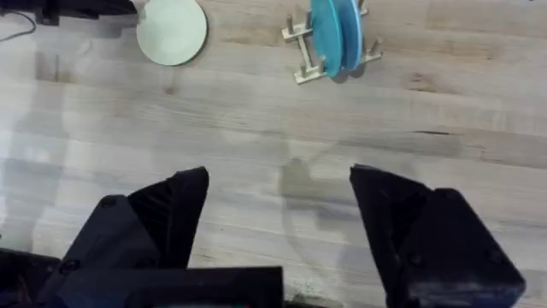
Between the spot at <454, 77> and the spot at <26, 214>, the nearer to the camera turns out to be the spot at <454, 77>.
The spot at <261, 54> has a depth from the camera of 48.2 centimetres.
From the lens, the spot at <132, 156> is about 50.2 centimetres away.
From where the picture was taken, the spot at <232, 181> is about 48.4 centimetres away.
